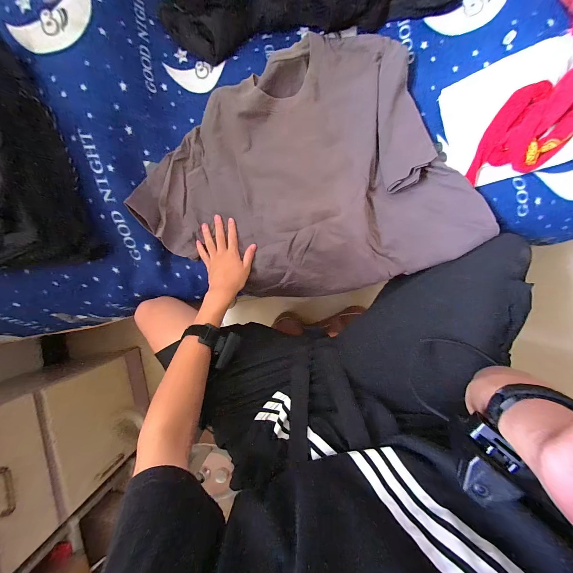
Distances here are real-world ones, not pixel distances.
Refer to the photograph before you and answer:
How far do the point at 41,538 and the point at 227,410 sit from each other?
799 millimetres

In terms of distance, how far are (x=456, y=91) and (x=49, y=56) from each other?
76.6 centimetres

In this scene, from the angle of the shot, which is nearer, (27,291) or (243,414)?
(243,414)

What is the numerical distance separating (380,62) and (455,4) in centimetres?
17.9

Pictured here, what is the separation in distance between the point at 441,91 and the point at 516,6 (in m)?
0.178

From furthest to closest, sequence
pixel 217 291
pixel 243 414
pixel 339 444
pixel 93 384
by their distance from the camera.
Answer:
pixel 93 384 > pixel 217 291 > pixel 243 414 > pixel 339 444

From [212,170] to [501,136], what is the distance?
548mm

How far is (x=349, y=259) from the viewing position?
0.507 m

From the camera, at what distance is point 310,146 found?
50.2cm

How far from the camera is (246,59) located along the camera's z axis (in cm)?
53.5

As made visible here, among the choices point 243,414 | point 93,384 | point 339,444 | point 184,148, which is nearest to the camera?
point 339,444

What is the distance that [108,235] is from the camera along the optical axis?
1.655ft

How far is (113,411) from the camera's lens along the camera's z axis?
1.027 meters

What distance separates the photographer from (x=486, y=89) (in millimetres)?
451

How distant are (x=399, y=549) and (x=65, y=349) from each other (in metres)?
1.433

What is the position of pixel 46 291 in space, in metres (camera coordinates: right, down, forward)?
(-0.539, 0.010, 0.544)

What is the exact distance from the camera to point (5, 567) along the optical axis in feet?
1.951

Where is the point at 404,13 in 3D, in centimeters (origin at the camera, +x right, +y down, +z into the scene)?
(24.1, -55.5, 49.3)

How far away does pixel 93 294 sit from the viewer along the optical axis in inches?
22.45

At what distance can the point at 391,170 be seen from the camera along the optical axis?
47.8 centimetres

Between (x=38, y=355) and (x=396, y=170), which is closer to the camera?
(x=396, y=170)

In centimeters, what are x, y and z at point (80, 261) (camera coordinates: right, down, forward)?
(-43.1, -5.2, 50.8)

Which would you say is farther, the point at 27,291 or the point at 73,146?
the point at 27,291
